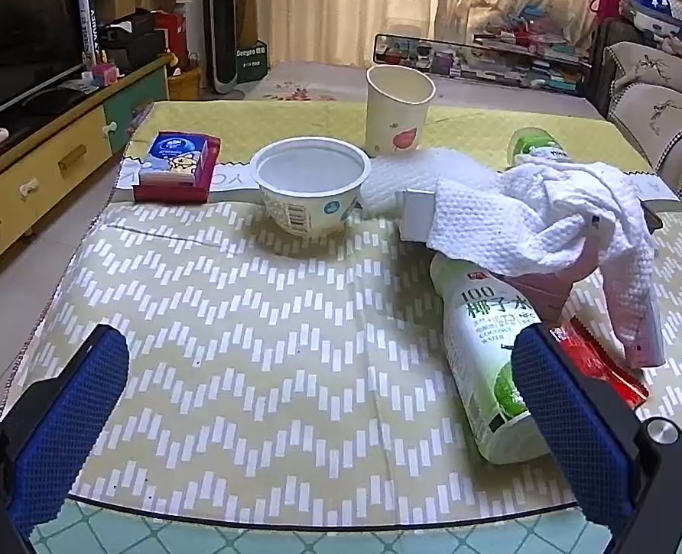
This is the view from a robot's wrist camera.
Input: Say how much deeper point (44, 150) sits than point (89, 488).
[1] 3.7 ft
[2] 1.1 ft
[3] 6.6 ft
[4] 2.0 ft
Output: [1] 3.7 ft
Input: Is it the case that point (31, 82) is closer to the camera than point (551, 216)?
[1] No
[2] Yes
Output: [1] No
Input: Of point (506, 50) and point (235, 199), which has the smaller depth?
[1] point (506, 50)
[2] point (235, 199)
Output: [2] point (235, 199)
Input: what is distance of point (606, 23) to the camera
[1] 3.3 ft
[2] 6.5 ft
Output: [2] 6.5 ft
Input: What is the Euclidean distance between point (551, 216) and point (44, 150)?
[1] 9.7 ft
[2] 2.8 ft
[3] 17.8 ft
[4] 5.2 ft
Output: [4] 5.2 ft
